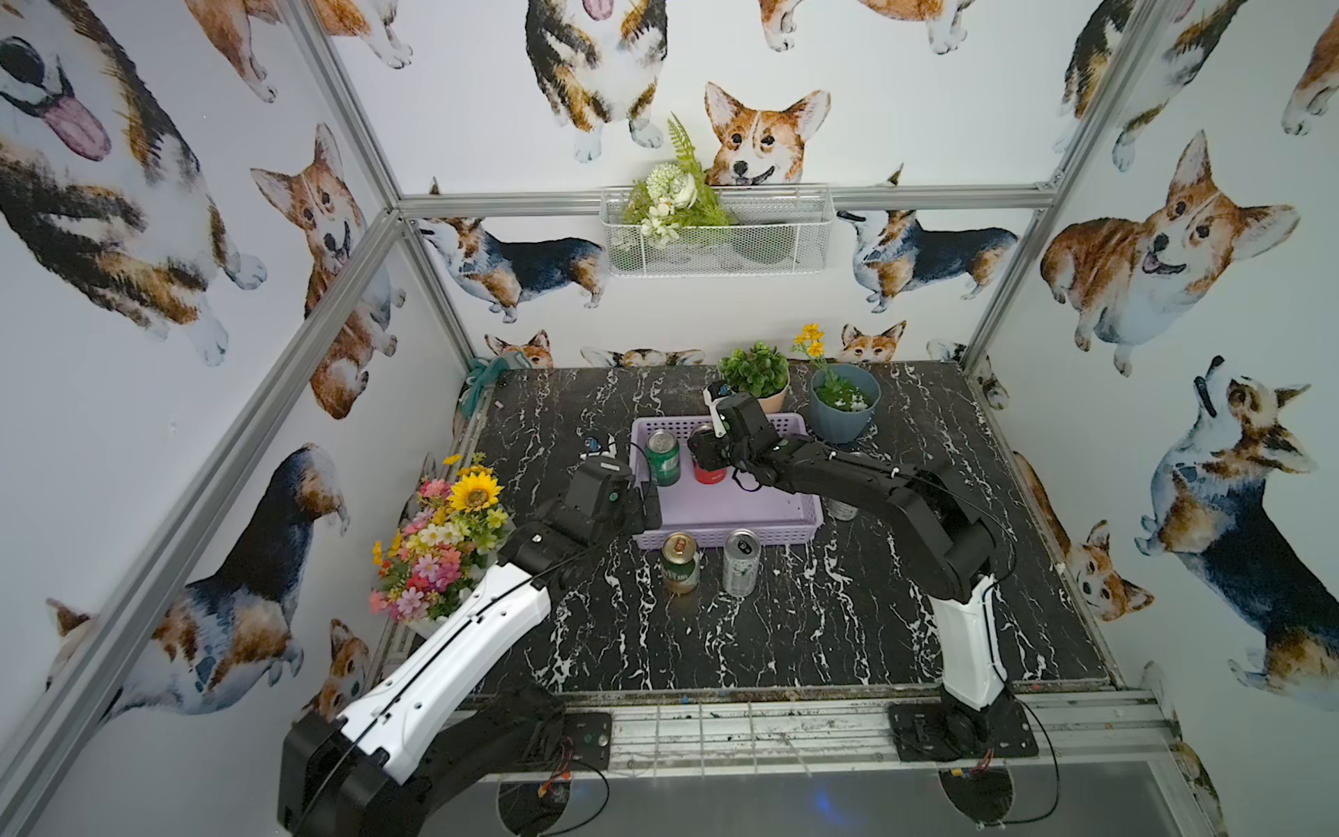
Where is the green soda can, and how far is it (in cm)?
(663, 451), 95.8 cm
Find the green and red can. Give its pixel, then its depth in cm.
(679, 559), 82.4 cm
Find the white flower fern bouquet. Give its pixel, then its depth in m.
(673, 197), 0.796 m
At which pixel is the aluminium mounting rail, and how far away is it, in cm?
(654, 737), 76.4 cm
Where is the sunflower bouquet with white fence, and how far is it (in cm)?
(455, 531), 77.9 cm
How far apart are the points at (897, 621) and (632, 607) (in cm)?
44.2
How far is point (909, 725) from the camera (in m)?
0.757
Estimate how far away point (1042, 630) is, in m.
0.857
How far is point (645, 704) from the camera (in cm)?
80.5
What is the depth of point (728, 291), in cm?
112.4
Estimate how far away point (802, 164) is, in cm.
92.3
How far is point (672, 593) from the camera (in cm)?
89.8
